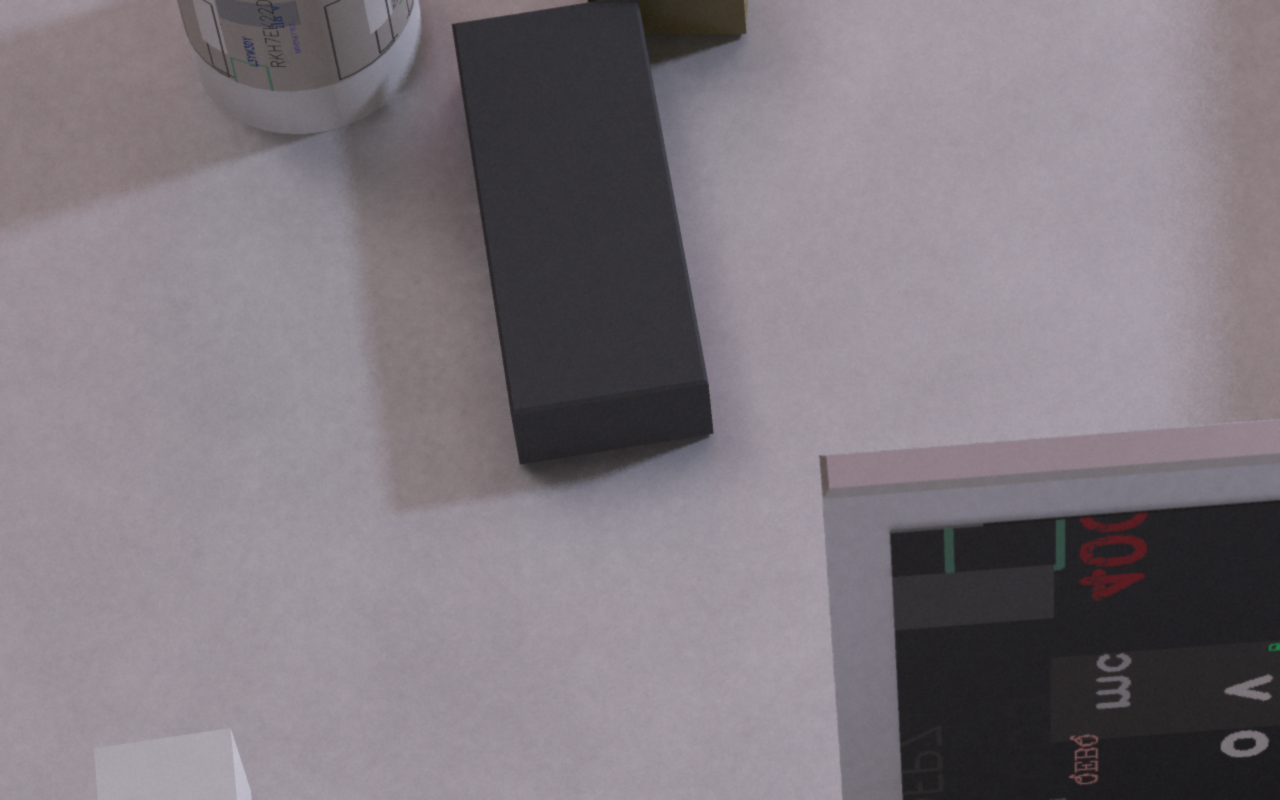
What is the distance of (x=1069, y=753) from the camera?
62.2cm

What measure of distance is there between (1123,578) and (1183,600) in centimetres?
1.1

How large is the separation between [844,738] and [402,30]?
293mm

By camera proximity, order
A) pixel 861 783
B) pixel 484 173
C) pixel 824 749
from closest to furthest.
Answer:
1. pixel 861 783
2. pixel 824 749
3. pixel 484 173

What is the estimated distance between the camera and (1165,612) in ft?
1.960

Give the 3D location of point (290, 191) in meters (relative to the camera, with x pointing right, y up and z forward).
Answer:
(-0.073, 0.044, 0.869)

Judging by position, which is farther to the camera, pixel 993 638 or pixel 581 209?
pixel 581 209

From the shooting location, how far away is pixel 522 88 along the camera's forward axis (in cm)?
85.4

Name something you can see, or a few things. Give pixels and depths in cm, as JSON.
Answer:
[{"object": "block", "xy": [581, 231], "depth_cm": 83.4}]

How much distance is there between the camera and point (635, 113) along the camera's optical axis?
84.9cm

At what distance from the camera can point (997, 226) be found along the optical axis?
33.52 inches

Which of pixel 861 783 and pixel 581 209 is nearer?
pixel 861 783

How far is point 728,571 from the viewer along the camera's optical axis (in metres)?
0.812

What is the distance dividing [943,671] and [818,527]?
0.210 metres

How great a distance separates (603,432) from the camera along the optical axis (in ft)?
2.697

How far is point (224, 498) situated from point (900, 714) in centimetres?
24.9

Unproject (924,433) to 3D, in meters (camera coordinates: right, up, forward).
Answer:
(0.057, -0.007, 0.826)

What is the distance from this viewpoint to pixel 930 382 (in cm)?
83.2
